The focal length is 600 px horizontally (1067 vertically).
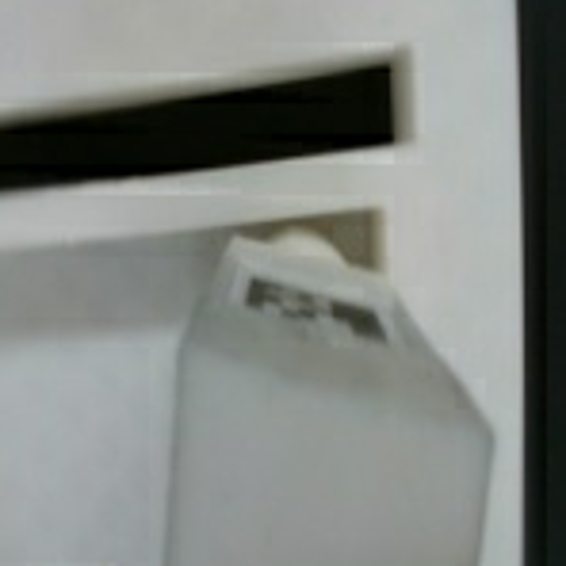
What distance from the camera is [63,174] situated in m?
0.152

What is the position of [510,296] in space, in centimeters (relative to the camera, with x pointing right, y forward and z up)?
(4.7, 12.5, -0.2)

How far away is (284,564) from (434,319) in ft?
0.193

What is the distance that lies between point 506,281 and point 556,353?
41 mm

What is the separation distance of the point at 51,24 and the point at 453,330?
89 millimetres

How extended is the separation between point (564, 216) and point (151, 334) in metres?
0.106

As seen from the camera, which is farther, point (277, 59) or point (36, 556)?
point (36, 556)

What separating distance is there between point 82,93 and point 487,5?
8.2cm

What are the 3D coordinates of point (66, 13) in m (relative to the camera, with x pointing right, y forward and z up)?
(-0.043, 0.122, 0.030)

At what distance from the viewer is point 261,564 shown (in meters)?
0.079

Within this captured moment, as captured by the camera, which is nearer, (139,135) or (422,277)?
(422,277)

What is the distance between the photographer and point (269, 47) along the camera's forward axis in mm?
122

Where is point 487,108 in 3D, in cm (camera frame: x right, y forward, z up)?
(4.1, 12.3, 2.0)

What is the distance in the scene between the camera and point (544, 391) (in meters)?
0.157

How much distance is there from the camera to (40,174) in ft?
0.497

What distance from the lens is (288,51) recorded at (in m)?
0.123

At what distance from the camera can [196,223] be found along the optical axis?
0.495 ft

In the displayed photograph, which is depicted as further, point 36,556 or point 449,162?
point 36,556

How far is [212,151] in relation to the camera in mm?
152

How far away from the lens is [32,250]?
0.153 m

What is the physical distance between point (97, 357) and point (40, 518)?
2.9cm
